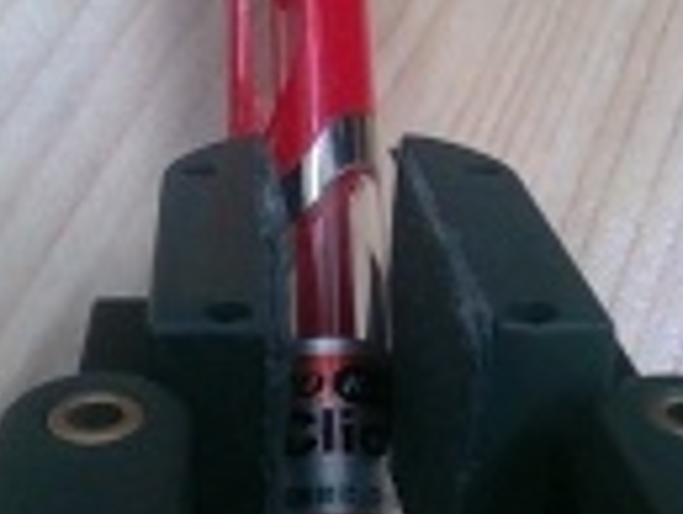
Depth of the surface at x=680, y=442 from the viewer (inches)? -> 2.8 inches
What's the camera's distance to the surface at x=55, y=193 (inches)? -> 5.0 inches
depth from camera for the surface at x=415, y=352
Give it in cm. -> 9.1 centimeters
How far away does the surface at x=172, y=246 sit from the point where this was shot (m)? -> 0.084 meters
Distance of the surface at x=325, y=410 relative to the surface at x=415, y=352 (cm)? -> 1.0 centimeters
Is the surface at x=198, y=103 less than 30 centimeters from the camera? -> yes
